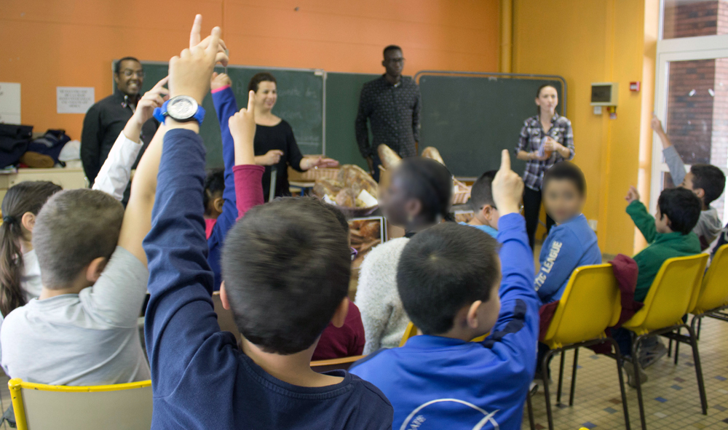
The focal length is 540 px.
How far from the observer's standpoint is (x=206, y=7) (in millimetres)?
5141

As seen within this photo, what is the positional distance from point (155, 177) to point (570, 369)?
2.78 meters

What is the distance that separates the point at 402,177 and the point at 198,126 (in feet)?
1.38

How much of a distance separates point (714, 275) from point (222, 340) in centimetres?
281

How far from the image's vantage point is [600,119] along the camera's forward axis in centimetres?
582

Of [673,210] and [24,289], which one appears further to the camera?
[673,210]

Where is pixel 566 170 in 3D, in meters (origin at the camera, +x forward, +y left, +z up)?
(1.59, -0.60, 0.13)

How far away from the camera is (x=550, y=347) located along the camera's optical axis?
7.22 feet

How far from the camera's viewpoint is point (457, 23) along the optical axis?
645 centimetres

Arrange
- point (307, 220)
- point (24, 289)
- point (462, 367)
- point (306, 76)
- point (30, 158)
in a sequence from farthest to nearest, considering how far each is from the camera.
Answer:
point (306, 76) → point (30, 158) → point (24, 289) → point (462, 367) → point (307, 220)

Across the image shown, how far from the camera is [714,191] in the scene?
325 cm

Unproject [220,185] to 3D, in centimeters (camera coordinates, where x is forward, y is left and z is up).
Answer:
(250, 66, 13)

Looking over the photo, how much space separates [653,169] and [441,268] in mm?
5251

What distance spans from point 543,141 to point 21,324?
13.9ft

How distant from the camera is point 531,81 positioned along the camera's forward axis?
240 inches

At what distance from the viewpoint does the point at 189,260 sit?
70cm

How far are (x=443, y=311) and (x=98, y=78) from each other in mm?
4688

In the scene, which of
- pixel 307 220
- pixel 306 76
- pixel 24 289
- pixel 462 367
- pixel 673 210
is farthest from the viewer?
pixel 306 76

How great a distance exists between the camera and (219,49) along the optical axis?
0.86 m

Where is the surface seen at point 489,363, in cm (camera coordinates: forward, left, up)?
(104, -24, -29)

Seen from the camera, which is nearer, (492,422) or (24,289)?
(492,422)

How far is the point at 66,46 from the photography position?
465cm
